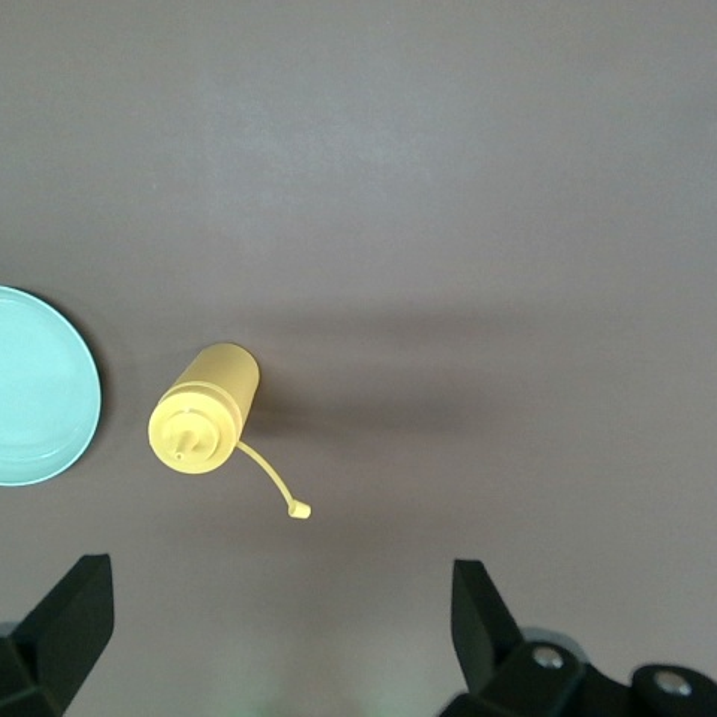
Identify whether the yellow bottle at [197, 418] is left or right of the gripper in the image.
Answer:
Left.
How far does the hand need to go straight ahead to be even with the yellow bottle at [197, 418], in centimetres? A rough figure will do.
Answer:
23 centimetres.
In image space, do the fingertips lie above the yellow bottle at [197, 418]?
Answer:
No.
